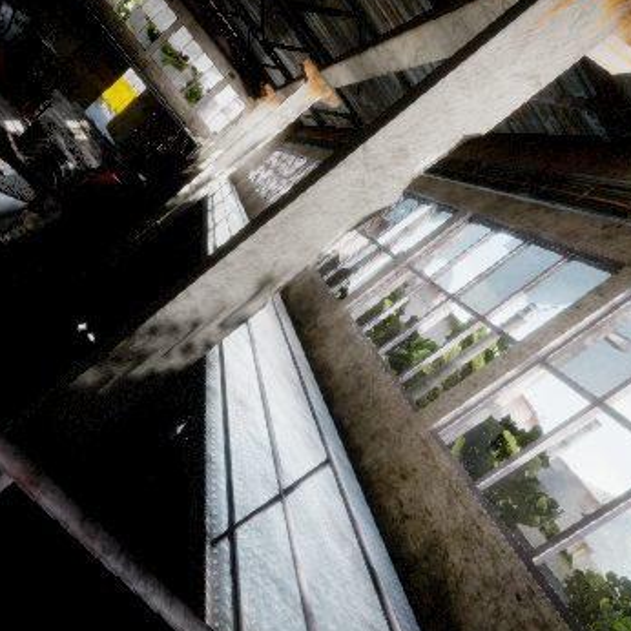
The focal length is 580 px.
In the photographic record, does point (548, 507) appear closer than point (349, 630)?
No

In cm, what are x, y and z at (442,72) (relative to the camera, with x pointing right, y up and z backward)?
(82, 166, -412)

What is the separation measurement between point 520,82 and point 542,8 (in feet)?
1.47

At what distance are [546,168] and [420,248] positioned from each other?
216 centimetres

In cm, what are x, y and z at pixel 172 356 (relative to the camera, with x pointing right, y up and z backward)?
(-108, -30, -420)

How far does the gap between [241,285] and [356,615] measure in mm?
2207

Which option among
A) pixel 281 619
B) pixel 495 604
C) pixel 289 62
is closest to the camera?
pixel 281 619

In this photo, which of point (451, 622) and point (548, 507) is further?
point (548, 507)

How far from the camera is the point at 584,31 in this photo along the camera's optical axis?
4.02 metres

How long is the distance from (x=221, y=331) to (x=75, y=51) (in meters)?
34.0

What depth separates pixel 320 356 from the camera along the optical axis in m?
9.38

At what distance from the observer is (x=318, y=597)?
3.28 metres

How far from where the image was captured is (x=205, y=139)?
31.8 m

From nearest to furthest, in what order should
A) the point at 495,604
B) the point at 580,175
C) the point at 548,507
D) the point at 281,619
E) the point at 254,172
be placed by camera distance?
1. the point at 281,619
2. the point at 495,604
3. the point at 580,175
4. the point at 254,172
5. the point at 548,507

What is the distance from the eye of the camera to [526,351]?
651 cm

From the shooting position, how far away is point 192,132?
3391cm

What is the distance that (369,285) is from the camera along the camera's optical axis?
1036 centimetres

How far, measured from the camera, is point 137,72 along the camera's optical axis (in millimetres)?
30148

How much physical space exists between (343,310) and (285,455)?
5.83 m

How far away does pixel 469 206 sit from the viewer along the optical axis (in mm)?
10301

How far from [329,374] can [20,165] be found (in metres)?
10.7

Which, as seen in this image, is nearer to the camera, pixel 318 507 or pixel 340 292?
pixel 318 507

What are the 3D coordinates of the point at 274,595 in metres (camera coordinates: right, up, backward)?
(-0.22, -1.32, -2.80)
